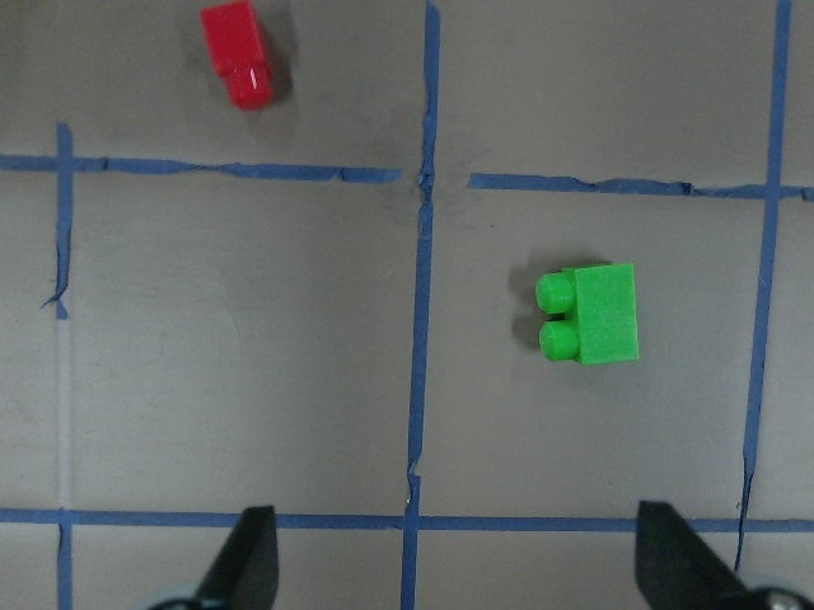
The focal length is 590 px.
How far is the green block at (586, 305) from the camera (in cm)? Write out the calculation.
Real size ≈ 6.2 cm
Edge pixels: (584, 267), (590, 363)
Size in the image = sqrt((590 - 584)^2 + (363 - 267)^2) = 96 px
Depth = focal length * real size / size in the image = 590 * 6.2 / 96 = 38.1 cm
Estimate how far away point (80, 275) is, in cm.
39.6
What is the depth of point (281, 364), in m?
0.407
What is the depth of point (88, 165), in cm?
39.0
